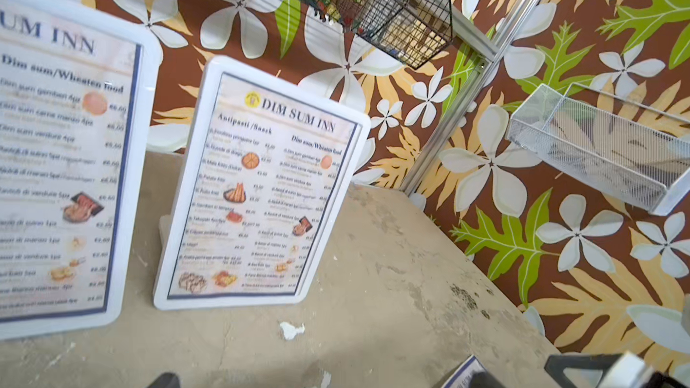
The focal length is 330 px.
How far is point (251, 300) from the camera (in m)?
0.357
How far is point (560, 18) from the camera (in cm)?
71.6
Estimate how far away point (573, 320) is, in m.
0.665
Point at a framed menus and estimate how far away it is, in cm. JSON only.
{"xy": [275, 140], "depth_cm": 29.4}
